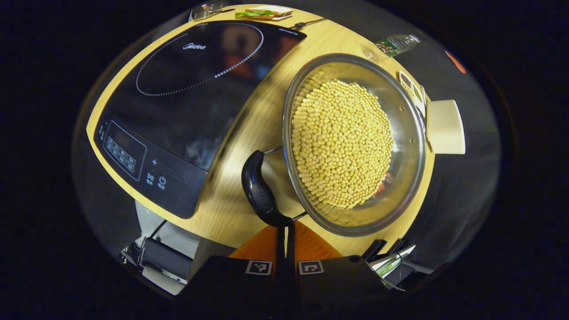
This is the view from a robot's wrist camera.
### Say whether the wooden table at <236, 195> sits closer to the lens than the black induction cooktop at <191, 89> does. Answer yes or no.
no

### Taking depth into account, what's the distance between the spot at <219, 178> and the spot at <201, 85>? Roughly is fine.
about 131 mm

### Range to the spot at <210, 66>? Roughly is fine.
about 112 mm

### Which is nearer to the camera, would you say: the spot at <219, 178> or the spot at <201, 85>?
the spot at <201, 85>

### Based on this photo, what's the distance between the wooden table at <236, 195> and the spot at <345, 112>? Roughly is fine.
about 206 mm

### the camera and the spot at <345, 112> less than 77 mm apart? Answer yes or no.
no

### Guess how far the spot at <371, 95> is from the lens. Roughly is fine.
about 205 mm

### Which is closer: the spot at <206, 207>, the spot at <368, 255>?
the spot at <206, 207>

